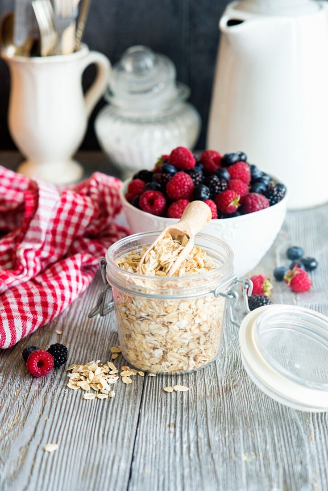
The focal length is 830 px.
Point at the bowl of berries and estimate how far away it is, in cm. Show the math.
Location: (220, 191)
Edge pixels: (126, 181), (284, 217)
Size in pixels = sqrt((284 - 126)**2 + (217 - 181)**2) = 162 px
True size ~ 14.4 cm
Depth = focal length * true size / size in pixels = 830 * 14.4 / 162 = 73.8 cm
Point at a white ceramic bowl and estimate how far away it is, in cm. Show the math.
Location: (227, 230)
Edge pixels: (126, 215), (276, 236)
Size in pixels = sqrt((276 - 126)**2 + (236 - 215)**2) = 151 px
True size ~ 13.4 cm
Depth = focal length * true size / size in pixels = 830 * 13.4 / 151 = 73.7 cm
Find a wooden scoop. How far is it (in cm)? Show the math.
Location: (182, 229)
Edge pixels: (141, 274), (206, 204)
Size in pixels = sqrt((206 - 141)**2 + (274 - 204)**2) = 96 px
True size ~ 7.6 cm
Depth = focal length * true size / size in pixels = 830 * 7.6 / 96 = 65.7 cm
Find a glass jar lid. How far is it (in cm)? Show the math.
Location: (145, 81)
Edge pixels: (110, 77), (188, 88)
Size in pixels = sqrt((188 - 110)**2 + (88 - 77)**2) = 79 px
True size ~ 9.2 cm
Depth = focal length * true size / size in pixels = 830 * 9.2 / 79 = 96.7 cm
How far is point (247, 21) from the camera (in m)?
0.834
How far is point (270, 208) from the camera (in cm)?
72.4
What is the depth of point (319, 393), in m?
0.578
